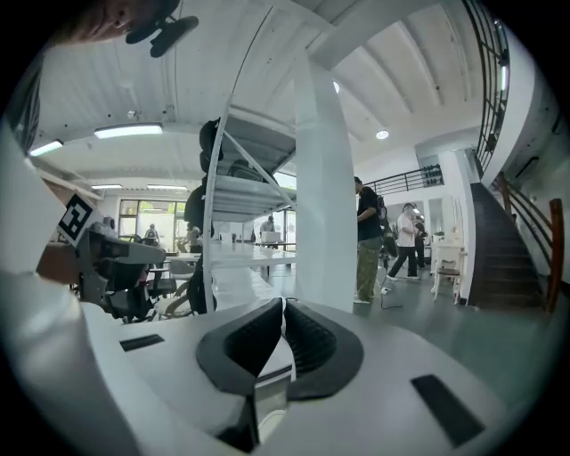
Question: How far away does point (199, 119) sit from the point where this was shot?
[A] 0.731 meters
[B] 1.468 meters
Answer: [B]

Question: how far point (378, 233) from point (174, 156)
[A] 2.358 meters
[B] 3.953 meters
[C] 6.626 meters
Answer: [B]

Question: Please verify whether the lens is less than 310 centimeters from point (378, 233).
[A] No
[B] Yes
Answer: [B]

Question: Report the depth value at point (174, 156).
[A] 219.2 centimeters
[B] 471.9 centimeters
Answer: [A]

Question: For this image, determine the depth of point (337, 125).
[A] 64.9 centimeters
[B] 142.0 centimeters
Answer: [A]

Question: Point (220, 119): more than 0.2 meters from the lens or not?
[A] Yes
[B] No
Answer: [A]

